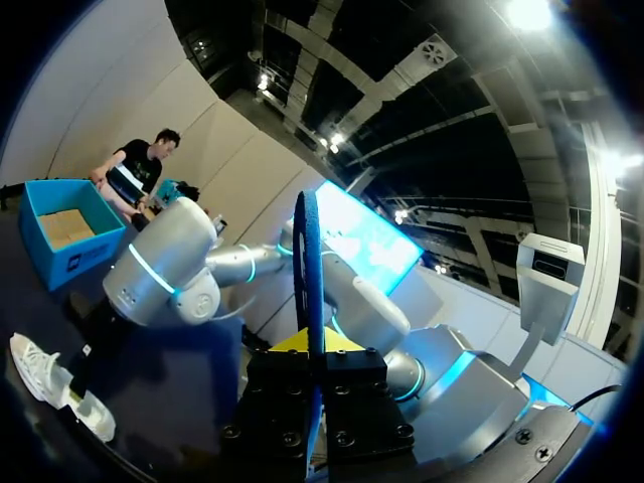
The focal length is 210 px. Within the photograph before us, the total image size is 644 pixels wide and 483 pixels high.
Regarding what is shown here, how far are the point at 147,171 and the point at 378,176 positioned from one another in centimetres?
532.9

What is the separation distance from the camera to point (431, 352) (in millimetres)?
435

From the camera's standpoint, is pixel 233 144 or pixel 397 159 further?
pixel 397 159

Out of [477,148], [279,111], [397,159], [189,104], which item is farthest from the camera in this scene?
[279,111]

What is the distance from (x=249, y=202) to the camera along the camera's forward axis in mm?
2107

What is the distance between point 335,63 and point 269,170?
2.846 m

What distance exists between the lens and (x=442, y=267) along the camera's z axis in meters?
6.081

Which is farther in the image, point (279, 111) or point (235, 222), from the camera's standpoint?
point (279, 111)

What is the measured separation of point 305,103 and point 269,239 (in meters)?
4.397

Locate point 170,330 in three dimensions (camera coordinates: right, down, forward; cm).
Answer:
(-50.5, 28.4, 54.8)

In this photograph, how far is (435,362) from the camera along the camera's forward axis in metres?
0.403

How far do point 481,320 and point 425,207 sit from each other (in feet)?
13.644

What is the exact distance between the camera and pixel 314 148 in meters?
5.958

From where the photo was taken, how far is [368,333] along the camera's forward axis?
12.16 inches

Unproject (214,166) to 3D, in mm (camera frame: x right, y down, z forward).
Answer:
(-1181, -897, 2061)

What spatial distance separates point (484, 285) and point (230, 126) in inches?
285.40

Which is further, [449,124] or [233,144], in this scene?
[449,124]

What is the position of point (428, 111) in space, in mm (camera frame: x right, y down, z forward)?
(1808, -2266, 2697)

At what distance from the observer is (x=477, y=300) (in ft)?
5.584

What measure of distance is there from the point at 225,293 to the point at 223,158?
150.0 centimetres

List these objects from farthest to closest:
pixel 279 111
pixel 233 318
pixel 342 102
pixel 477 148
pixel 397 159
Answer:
pixel 279 111
pixel 397 159
pixel 342 102
pixel 477 148
pixel 233 318

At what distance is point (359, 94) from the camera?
3.359 meters

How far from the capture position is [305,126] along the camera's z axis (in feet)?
17.835
